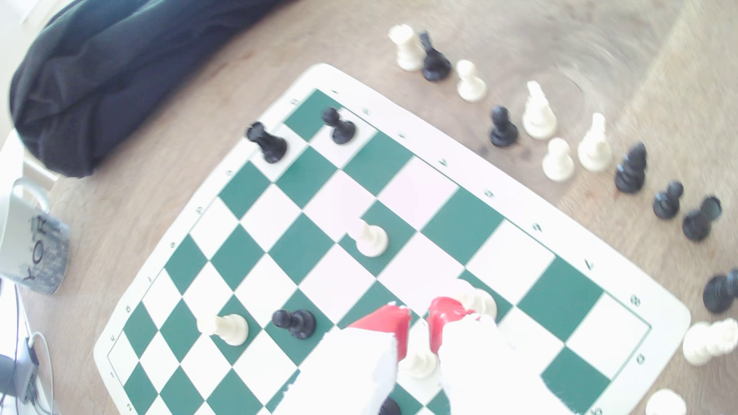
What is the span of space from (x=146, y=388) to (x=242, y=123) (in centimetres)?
21.7

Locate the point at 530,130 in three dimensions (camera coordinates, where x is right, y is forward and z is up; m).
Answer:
(0.084, 0.266, 0.051)

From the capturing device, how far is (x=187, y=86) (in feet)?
1.222

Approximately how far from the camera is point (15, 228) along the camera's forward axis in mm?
299

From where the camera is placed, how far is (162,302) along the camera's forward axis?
30.7 centimetres

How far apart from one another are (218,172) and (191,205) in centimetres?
3.2

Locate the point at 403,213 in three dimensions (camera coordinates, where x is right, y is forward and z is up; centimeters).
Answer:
(0.9, 27.3, 0.2)

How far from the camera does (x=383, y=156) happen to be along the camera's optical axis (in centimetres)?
28.9

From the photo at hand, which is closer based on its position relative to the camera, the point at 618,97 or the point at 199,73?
the point at 618,97

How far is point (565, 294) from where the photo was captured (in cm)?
23.1

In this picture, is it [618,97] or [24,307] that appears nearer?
[618,97]

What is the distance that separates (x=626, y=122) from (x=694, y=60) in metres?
0.087

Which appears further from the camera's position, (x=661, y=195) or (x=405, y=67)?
(x=405, y=67)

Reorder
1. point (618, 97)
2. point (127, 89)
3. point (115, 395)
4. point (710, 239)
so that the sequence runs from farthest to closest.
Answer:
point (127, 89), point (115, 395), point (618, 97), point (710, 239)

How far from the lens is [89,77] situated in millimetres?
314

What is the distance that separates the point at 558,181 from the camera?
0.831 feet

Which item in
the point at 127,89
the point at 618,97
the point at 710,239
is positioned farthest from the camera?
the point at 127,89

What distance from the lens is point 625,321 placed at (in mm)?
216

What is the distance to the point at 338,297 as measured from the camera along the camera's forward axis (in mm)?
268

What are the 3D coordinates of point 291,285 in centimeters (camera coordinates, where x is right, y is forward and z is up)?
(-5.8, 28.0, -4.2)

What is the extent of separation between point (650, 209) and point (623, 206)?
0.060ft

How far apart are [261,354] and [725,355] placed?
282mm

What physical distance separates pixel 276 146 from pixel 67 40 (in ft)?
0.778
